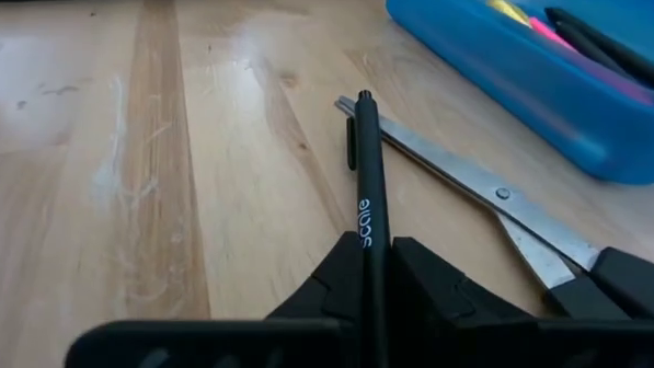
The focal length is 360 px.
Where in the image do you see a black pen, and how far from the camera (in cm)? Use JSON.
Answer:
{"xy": [366, 195], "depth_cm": 10.7}

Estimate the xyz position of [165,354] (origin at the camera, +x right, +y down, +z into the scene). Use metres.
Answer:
(-0.016, 0.017, 0.035)

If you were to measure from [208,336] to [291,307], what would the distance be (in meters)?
0.028

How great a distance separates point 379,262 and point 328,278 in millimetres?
24

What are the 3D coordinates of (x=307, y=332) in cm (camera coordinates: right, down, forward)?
(-0.2, 1.4, 3.4)

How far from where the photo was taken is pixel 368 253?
3.72 inches

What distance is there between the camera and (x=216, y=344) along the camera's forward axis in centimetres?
3.5

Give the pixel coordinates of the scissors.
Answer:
(501,200)

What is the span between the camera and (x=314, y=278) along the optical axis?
0.243 ft

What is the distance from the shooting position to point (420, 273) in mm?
76

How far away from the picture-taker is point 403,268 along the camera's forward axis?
0.081 metres

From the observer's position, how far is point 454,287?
68 mm

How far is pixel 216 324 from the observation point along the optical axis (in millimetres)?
35

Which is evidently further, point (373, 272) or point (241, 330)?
point (373, 272)

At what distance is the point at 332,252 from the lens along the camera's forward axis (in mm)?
90

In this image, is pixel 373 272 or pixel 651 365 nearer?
pixel 651 365

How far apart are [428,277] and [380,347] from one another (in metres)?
0.021

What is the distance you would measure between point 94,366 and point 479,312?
0.178 ft
